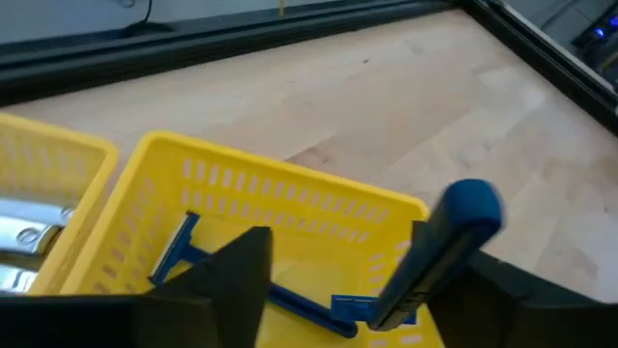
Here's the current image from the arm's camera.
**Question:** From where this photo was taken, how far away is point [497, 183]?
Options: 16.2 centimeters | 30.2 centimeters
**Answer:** 30.2 centimeters

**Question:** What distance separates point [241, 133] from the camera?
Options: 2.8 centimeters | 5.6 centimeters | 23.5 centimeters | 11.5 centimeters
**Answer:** 23.5 centimeters

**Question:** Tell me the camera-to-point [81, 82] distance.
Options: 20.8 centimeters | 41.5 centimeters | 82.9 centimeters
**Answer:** 20.8 centimeters

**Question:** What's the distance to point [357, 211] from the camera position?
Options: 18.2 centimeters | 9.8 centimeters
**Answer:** 18.2 centimeters

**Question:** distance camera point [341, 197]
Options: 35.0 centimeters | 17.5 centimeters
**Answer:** 17.5 centimeters

